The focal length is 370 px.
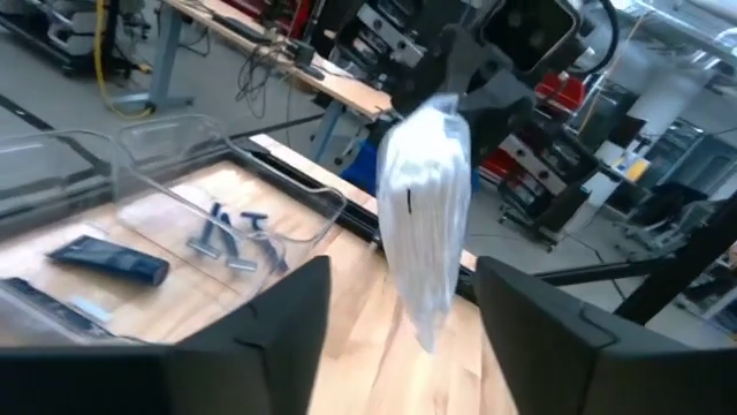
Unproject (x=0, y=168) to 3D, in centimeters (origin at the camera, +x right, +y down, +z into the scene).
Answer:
(-32.3, -3.6, 32.2)

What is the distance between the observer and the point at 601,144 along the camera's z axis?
3651 mm

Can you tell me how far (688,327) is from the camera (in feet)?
11.839

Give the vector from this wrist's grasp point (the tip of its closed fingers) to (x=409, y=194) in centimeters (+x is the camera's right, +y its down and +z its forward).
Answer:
(0.3, -2.5, 2.1)

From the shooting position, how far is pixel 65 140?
36.4cm

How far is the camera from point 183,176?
571mm

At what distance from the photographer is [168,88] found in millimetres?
2831

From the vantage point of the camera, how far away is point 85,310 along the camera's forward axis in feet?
1.095

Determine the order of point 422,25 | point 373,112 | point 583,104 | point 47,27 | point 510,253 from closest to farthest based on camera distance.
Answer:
point 422,25 → point 373,112 → point 47,27 → point 510,253 → point 583,104

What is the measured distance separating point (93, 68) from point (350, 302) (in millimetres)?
2860

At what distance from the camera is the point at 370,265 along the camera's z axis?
1.987ft

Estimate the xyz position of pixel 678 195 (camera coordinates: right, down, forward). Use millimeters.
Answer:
(3883, -194, 4656)

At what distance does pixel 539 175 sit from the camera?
0.781ft

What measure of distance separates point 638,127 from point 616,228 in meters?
2.304

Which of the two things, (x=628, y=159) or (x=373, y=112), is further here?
(x=628, y=159)

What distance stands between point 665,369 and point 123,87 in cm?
319.3

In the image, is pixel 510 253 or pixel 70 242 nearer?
pixel 70 242

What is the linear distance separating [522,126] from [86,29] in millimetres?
2966

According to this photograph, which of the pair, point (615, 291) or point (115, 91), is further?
point (615, 291)

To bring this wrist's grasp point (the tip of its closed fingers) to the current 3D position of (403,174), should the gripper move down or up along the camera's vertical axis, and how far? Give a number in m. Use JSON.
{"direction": "up", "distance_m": 0.032}

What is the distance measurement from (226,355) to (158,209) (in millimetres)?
506

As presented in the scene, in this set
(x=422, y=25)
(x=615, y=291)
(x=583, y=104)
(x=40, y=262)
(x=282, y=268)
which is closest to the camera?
(x=422, y=25)

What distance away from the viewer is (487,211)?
3916 mm

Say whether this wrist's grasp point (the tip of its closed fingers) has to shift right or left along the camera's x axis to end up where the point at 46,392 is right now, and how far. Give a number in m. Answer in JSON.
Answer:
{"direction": "left", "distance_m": 0.041}

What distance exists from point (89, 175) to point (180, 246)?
0.122 m

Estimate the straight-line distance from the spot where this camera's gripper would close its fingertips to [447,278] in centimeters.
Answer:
4.3

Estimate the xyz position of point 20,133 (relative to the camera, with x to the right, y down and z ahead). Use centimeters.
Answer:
(-164.7, -36.4, 173.1)
